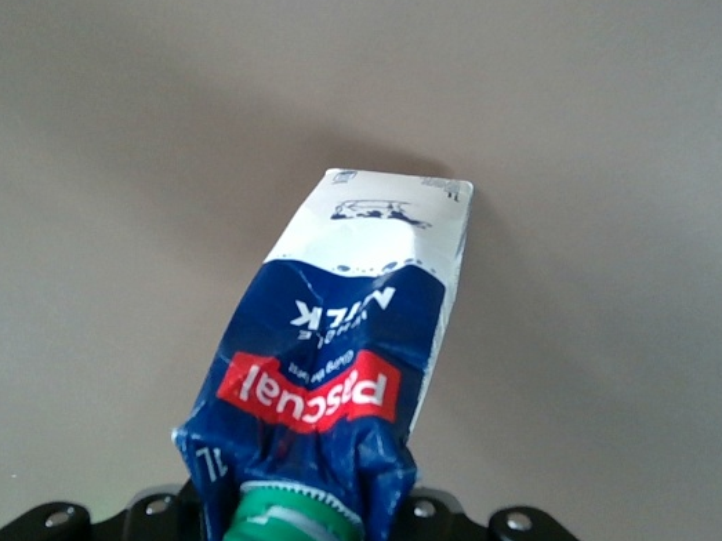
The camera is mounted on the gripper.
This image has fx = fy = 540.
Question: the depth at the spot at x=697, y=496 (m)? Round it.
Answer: 0.34 meters

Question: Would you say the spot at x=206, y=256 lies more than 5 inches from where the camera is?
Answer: yes

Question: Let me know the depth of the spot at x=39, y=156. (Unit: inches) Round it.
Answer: 13 inches

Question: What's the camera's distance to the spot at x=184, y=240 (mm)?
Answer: 329 millimeters

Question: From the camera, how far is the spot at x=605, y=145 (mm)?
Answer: 263 millimeters

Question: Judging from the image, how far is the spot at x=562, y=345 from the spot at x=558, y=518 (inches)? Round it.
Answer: 6 inches

